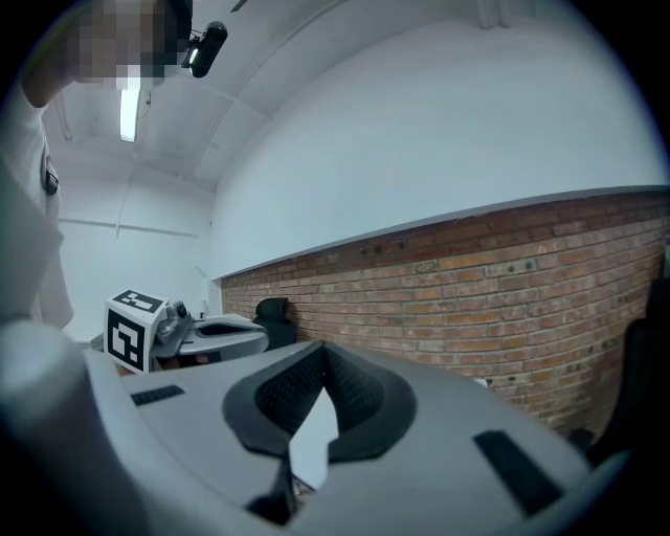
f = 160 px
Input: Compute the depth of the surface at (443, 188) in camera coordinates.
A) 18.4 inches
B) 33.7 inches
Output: A
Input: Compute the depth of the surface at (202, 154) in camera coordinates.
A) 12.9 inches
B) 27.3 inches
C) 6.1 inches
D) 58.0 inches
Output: D
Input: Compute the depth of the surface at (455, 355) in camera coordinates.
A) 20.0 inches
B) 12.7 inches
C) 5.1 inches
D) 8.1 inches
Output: A
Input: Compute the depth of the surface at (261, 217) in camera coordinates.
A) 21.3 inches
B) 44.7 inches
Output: B
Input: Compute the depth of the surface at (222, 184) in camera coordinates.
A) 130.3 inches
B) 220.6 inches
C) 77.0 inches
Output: C
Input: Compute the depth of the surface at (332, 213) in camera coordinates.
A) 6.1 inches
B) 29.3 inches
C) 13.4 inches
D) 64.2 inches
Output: B
